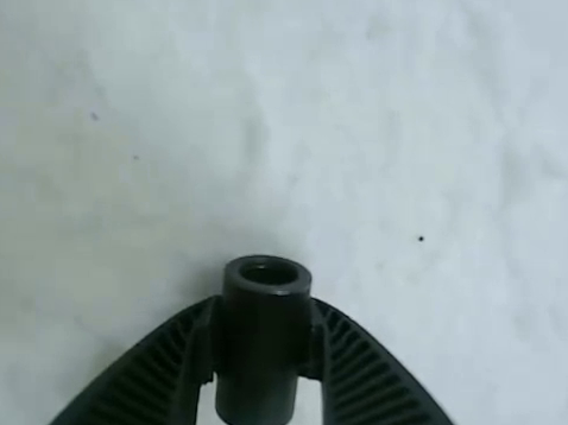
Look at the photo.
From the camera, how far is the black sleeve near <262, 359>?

The black sleeve near <262, 359> lies at roughly 0.114 m from the camera.

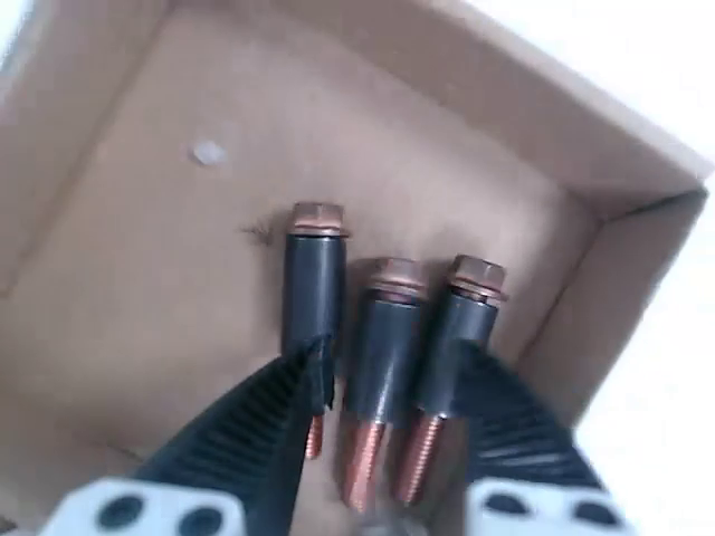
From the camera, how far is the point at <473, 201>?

The point at <473, 201> lies at roughly 0.173 m from the camera.

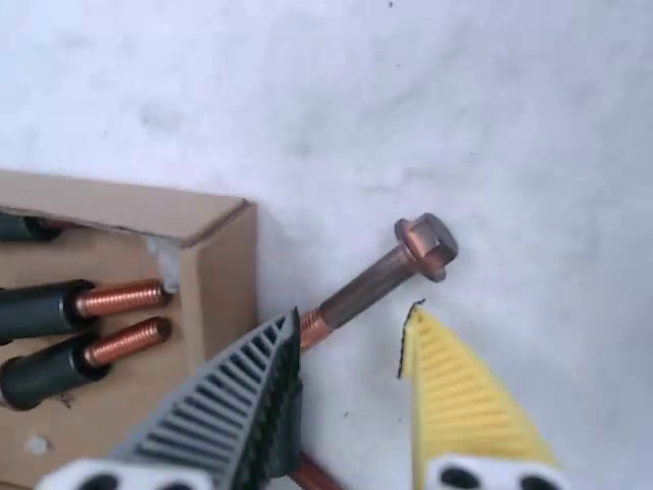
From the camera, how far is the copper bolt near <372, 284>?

The copper bolt near <372, 284> lies at roughly 0.156 m from the camera.

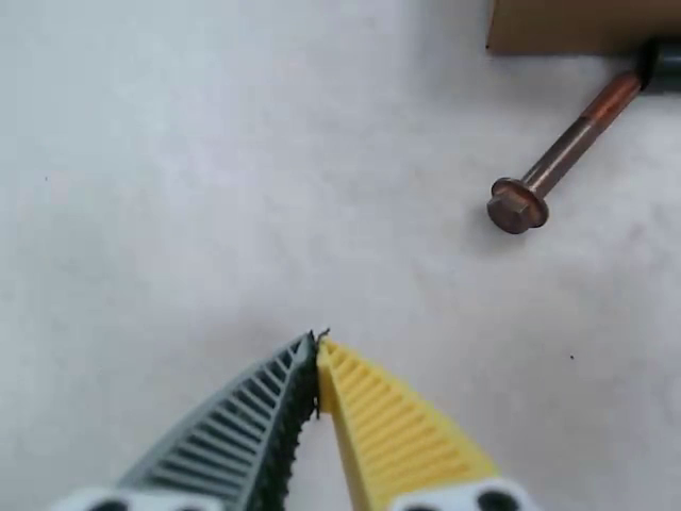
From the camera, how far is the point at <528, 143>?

The point at <528, 143> lies at roughly 0.175 m from the camera.

